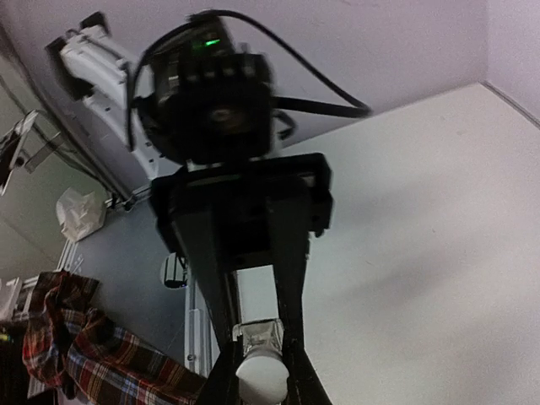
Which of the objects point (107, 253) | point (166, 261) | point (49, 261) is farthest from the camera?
point (49, 261)

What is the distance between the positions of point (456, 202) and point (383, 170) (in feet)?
0.51

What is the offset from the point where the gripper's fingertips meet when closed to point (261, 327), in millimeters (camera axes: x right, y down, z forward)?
(-3, 0, 18)

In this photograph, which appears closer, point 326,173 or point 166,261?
point 326,173

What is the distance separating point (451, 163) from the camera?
0.47m

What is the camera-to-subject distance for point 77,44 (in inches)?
11.17

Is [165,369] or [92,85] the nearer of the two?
[92,85]

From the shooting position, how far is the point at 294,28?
0.51 m

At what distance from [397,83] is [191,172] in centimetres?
64.1

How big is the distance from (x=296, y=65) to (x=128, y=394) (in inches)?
26.45

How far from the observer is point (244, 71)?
7.8 centimetres

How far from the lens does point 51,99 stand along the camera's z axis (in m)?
0.52

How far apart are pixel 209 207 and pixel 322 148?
1.725 feet

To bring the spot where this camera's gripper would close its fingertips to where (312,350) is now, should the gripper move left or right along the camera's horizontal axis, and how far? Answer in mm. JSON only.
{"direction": "right", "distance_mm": 64}

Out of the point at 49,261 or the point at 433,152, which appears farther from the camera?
the point at 49,261

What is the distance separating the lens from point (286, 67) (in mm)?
565

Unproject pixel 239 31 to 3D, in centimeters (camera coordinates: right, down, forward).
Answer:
(-4.9, -33.9, 50.5)

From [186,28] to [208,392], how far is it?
0.649 feet

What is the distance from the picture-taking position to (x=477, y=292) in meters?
0.31

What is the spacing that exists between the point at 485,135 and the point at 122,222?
893 millimetres

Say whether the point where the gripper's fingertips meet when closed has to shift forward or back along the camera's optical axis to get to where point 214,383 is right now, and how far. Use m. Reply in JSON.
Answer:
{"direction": "back", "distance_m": 0.027}

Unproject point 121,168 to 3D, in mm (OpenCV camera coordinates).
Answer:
(-371, -91, 691)

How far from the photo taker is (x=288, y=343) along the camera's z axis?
9.0 cm

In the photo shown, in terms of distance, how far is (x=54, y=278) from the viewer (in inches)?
20.66

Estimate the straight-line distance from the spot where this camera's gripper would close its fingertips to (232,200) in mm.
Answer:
72

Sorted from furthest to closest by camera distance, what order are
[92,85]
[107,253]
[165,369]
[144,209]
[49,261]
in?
[49,261]
[144,209]
[107,253]
[165,369]
[92,85]

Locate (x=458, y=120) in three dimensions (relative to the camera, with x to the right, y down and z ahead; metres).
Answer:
(0.429, -0.183, 0.525)
